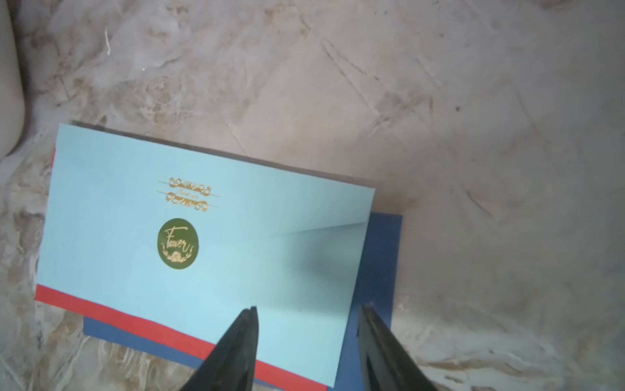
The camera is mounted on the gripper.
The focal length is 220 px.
If the picture were reflected across its vertical centre line, is the red envelope at (99, 309) then to the right or left of the matte light blue envelope at (236, 270)? right
Which way could the red envelope at (99, 309) slide in the image and risk hitting the matte light blue envelope at (236, 270), right or left? right
